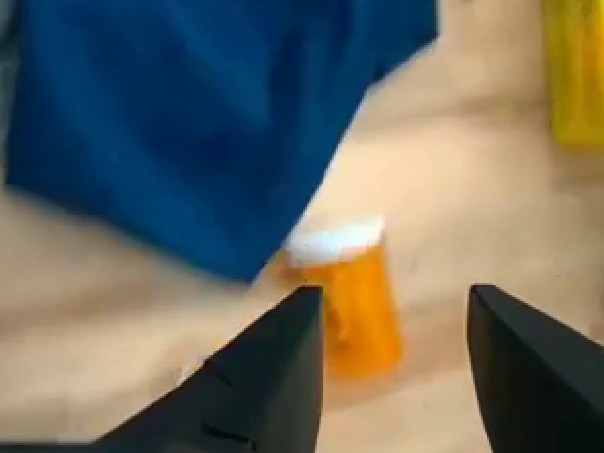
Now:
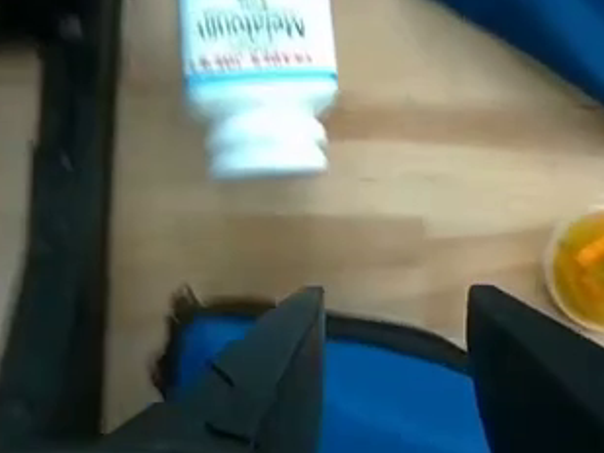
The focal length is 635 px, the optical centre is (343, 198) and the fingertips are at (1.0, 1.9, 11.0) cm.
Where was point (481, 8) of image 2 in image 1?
[87, 208]
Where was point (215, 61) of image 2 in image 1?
out of view
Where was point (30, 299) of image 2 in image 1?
out of view
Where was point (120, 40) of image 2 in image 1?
out of view
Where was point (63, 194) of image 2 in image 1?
out of view
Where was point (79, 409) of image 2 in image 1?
out of view
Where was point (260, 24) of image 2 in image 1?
out of view
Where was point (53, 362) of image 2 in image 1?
out of view
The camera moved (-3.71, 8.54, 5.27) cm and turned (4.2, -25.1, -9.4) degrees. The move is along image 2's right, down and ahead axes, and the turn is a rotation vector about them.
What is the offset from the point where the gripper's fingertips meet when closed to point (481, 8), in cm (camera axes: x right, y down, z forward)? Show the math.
Same point in image 1: (87, 208)
Lens distortion: small
Without the rotation = (87, 208) rotated by (-4.2, 25.1, 9.4) degrees = (375, 236)
Disparity in y = 236 - 8 = 228 px
Pixels from centre = 236 - 198 = 38 px
Depth = (focal length × move down - pixels from centre × move ahead) / disparity = (635 × 8.54 - 38 × 5.27) / 228 = (5422.9 - 200.26) / 228 = 5222.64 / 228 = 22.9 cm
Right of the camera = (x - centre x) × depth / focal length = (481 - 343) × 22.9 / 635 = 5.0 cm
Down from the camera = (y - centre y) × depth / focal length = (8 - 198) × 22.9 / 635 = -6.9 cm
Offset = (right, down, depth) - fingertips = (5.0, -6.9, 22.9) - (1.0, 1.9, 11.0) = (4.0, -8.8, 11.9) cm
Between the fingers? no
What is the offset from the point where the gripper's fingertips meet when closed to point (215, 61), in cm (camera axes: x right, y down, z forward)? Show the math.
Same point in image 1: out of view, so can't triangulate
Depth by eye ≈ 19.3 cm
Right of the camera = (x - centre x) × depth / focal length = (215 - 343) × 19.3 / 635 = -3.9 cm
Down from the camera = (y - centre y) × depth / focal length = (61 - 198) × 19.3 / 635 = -4.2 cm
Offset = (right, down, depth) - fingertips = (-3.9, -4.2, 19.3) - (1.0, 1.9, 11.0) = (-4.9, -6.1, 8.3) cm
Between the fingers? no
